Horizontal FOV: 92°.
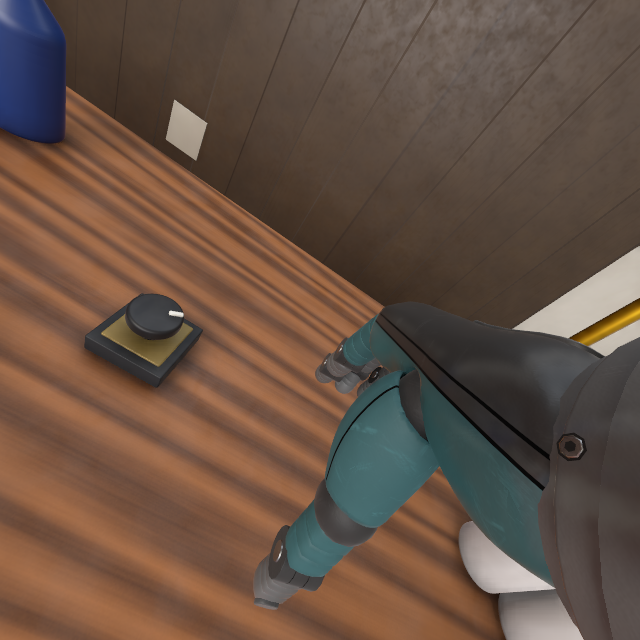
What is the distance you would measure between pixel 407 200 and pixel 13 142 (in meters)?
1.402

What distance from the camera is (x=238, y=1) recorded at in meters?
1.219

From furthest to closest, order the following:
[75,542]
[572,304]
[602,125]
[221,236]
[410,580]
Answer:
[572,304] > [602,125] > [221,236] > [410,580] > [75,542]

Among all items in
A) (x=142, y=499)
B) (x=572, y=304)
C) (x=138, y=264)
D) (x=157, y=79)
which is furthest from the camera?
(x=572, y=304)

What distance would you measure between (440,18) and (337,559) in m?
1.612

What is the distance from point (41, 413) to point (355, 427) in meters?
0.348

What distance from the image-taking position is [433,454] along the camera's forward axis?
0.082 meters

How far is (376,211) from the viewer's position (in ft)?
5.144

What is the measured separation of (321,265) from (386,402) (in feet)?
2.208

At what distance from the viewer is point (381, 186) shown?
149.3 centimetres

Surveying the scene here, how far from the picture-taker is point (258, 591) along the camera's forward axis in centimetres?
11.9

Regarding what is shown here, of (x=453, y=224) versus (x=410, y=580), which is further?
(x=453, y=224)

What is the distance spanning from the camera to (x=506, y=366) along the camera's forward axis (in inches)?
2.48

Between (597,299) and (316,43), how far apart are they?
74.09 inches

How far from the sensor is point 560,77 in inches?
44.57

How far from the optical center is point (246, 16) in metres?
1.241

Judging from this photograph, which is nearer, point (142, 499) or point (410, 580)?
point (142, 499)

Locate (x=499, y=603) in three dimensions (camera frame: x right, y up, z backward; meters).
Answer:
(0.245, -0.387, -0.419)

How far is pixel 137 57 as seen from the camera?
1417mm

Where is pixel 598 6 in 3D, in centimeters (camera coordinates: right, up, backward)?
(92.1, 103.7, -101.5)

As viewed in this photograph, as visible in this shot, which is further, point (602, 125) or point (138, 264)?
point (602, 125)

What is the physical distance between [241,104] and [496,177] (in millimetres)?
1209

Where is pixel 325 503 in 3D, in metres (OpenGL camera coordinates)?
(0.002, -0.058, -0.097)
